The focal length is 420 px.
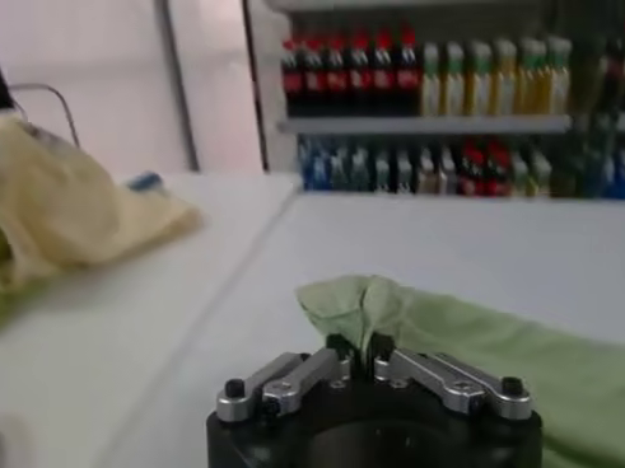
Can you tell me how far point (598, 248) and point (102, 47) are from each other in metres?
2.280

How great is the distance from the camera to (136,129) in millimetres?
2222

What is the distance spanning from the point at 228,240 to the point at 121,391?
0.221m

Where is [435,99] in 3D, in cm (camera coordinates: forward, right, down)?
(125.7, 37.5, -40.5)

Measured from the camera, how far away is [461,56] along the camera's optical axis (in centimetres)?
121.0

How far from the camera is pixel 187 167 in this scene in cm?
226.5

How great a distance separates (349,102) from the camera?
133.3cm

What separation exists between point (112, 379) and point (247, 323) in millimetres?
107

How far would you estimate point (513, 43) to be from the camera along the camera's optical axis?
1238mm

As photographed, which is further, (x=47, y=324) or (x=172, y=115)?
(x=172, y=115)

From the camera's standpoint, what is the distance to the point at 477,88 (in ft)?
4.005

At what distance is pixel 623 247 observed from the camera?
1.376 ft

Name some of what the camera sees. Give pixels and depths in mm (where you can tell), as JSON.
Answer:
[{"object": "shirt", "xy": [499, 368]}, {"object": "table", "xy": [536, 262], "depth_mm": 409}]

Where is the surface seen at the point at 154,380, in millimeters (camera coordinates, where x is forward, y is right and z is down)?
(308, -114, 107)

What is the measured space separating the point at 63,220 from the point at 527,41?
1307mm

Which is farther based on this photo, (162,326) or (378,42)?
(378,42)

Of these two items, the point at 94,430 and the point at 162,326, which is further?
the point at 162,326

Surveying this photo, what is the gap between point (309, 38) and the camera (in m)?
1.342
